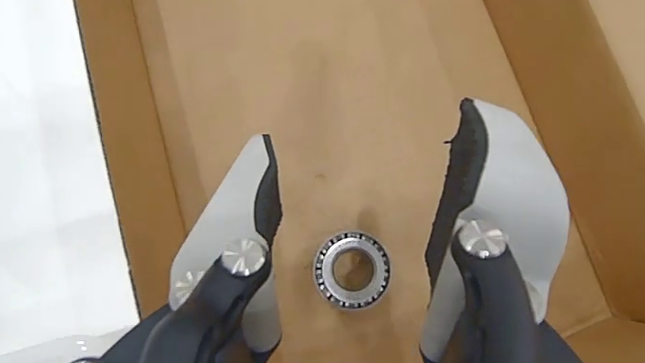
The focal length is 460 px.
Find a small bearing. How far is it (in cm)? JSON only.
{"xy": [350, 298], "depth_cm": 21.1}
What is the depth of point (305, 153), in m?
0.242
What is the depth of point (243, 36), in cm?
25.6
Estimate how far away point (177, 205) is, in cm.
23.1
